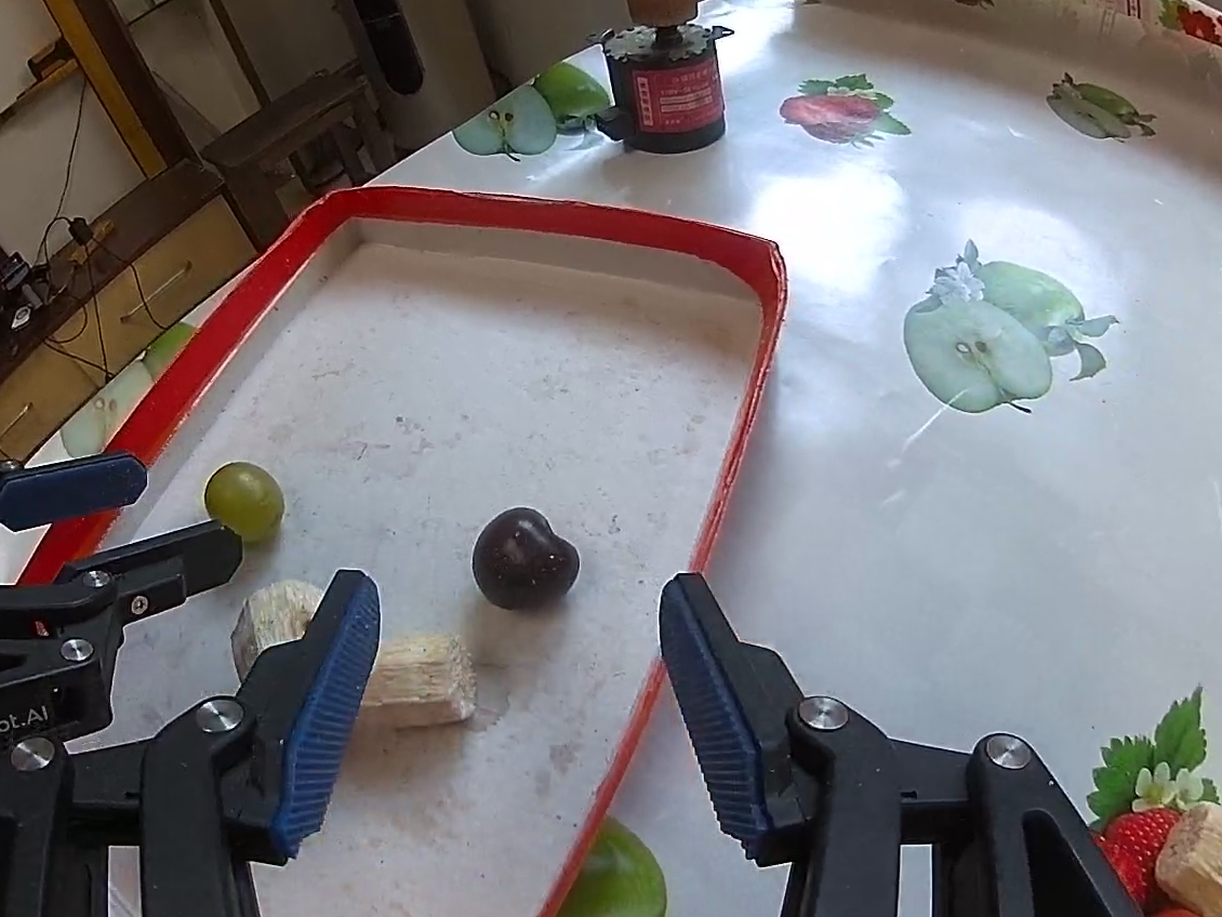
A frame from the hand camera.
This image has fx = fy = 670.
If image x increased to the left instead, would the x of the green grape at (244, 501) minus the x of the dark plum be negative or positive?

positive

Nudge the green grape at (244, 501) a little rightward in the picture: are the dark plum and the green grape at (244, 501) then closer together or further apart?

closer together

